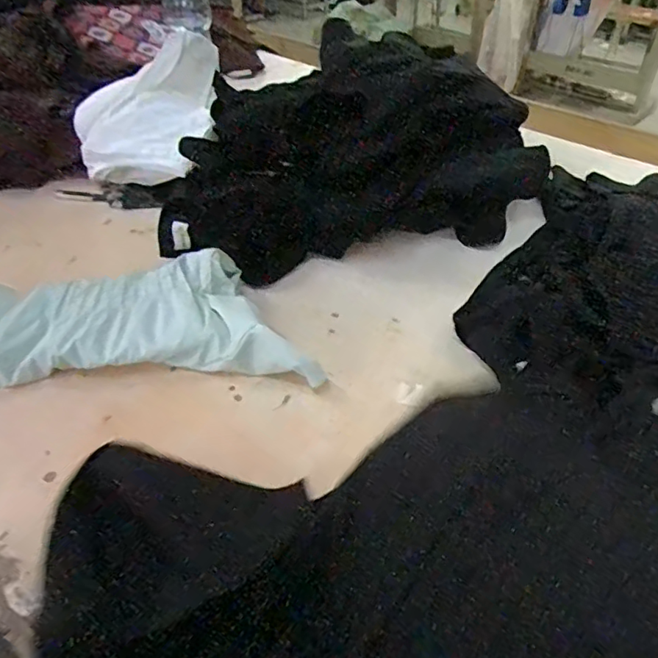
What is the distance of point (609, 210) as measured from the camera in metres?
0.810

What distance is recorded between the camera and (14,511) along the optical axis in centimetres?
53.4

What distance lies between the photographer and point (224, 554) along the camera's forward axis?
0.470 metres

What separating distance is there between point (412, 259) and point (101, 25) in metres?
0.949

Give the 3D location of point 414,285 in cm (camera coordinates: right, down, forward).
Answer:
(12.0, -6.1, 77.1)

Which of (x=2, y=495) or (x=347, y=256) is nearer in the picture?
(x=2, y=495)

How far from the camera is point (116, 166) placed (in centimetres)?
91.6

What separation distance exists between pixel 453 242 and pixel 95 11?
97.5 cm

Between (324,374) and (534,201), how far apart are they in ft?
1.578

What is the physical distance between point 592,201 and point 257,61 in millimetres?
964

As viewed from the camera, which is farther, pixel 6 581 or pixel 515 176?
pixel 515 176

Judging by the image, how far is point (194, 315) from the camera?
0.647m

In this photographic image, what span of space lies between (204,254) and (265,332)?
0.541 ft

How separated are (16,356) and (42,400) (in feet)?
0.216

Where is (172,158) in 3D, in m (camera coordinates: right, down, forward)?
(-0.253, -0.277, 0.909)

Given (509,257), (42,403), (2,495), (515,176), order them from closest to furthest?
(2,495) < (42,403) < (509,257) < (515,176)

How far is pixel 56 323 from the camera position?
25.80 inches

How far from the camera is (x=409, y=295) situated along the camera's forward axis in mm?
756

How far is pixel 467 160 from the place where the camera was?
0.872 meters

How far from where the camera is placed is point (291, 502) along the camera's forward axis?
487 mm

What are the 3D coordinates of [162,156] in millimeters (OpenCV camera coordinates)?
(-267, -278, 901)

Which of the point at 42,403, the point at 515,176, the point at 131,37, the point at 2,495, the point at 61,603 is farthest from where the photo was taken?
the point at 131,37

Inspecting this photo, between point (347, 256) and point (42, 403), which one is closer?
point (42, 403)
